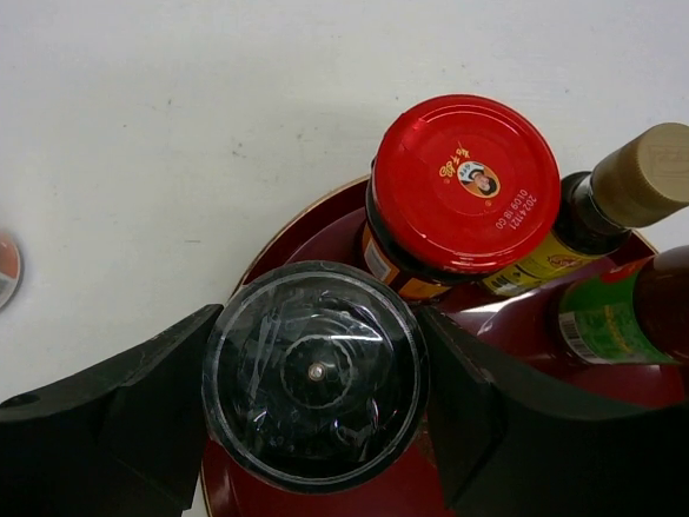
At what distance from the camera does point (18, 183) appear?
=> Approx. 29.1 cm.
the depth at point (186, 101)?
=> Approx. 31.1 cm.
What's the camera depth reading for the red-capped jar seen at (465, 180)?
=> Approx. 16.0 cm.
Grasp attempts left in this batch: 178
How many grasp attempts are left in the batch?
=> 178 grasp attempts
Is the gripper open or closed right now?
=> closed around a dark-lidded container
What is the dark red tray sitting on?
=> a white surface
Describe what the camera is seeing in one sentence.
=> A top-down view of a round dark-lidded container between two black gripper fingers, above a dark red tray with a jar and bottles on a white surface.
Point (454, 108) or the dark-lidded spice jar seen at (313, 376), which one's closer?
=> The dark-lidded spice jar seen at (313, 376).
